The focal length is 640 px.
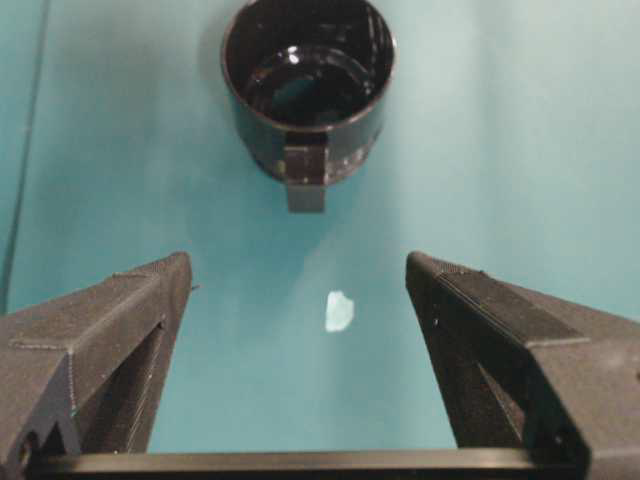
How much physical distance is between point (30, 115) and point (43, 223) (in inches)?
2.38

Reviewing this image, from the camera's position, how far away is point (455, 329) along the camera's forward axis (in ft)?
0.43

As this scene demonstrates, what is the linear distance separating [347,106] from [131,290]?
20.5cm

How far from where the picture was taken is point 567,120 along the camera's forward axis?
0.32 m

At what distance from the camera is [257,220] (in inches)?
11.93

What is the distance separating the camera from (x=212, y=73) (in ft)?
1.08

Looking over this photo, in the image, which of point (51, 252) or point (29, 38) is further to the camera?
point (29, 38)

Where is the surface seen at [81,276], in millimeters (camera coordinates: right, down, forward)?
(-105, 19, 294)

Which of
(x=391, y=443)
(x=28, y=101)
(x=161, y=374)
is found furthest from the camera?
(x=28, y=101)

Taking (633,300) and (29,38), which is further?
(29,38)

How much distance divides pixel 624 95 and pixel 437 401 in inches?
7.34

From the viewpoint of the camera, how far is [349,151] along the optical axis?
0.916 feet

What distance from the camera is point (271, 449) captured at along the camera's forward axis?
0.881 ft

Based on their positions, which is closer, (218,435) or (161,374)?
(161,374)

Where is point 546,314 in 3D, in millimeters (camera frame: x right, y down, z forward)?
(41, 14, 110)

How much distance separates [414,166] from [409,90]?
0.04 metres

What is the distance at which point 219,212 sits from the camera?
0.30m

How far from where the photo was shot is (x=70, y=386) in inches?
3.67

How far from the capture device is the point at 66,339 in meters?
0.10

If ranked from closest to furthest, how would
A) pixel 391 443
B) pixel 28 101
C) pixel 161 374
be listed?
pixel 161 374 < pixel 391 443 < pixel 28 101

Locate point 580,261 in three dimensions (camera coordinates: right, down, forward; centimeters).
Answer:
(12.7, 1.2, 29.5)

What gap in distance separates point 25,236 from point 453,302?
236mm
